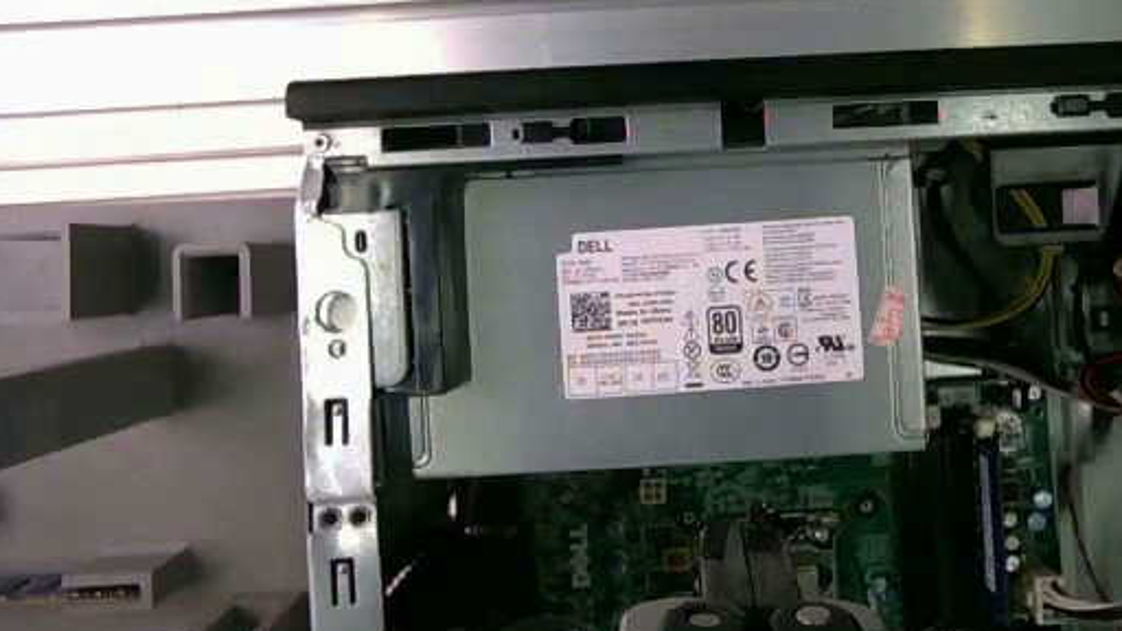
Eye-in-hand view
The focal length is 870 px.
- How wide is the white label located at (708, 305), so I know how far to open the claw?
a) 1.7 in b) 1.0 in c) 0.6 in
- a)
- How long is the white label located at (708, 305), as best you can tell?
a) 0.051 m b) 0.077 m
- b)
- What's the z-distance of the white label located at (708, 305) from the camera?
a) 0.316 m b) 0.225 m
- b)
